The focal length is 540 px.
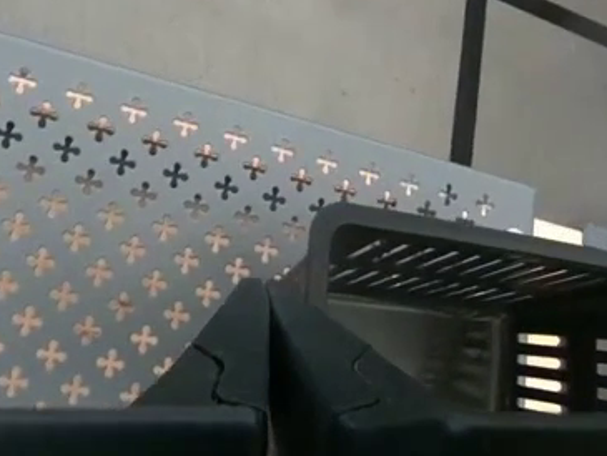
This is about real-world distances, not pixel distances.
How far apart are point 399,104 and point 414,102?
0.045 metres

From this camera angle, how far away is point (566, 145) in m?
1.560

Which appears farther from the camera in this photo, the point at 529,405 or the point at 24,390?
the point at 529,405

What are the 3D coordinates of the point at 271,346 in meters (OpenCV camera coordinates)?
(-0.005, 0.019, 0.086)

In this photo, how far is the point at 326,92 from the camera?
1.224 meters

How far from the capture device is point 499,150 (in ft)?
4.749

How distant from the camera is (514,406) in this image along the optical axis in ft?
0.645

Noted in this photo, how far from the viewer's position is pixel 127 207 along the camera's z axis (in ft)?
0.478

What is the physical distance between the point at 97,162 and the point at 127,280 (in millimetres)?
34

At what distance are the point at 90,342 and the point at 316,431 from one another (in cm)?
8.7

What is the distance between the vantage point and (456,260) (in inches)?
5.78

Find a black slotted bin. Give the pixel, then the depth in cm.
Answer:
[491,328], 20.5 cm

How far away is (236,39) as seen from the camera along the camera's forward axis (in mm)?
1126

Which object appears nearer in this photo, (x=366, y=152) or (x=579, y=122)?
(x=366, y=152)

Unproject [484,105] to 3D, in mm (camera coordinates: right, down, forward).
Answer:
(455, -314, 1446)

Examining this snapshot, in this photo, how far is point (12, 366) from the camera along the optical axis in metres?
0.126

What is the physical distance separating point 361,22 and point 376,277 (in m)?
1.248

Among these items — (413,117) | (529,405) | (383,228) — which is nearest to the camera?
(383,228)
